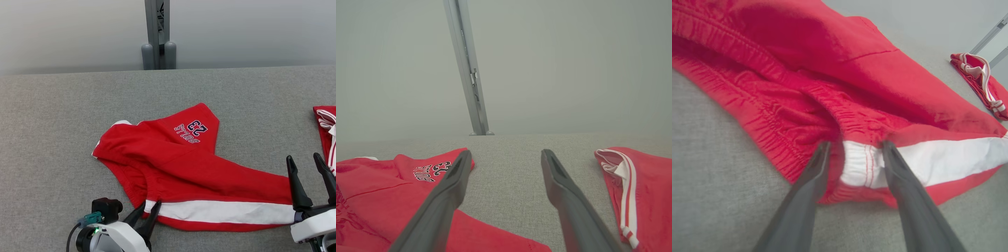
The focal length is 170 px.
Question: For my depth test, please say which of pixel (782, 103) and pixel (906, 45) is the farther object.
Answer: pixel (906, 45)

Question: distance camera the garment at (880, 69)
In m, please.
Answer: 0.141

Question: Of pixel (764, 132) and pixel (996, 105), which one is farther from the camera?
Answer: pixel (996, 105)

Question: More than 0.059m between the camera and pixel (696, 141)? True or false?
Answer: True.

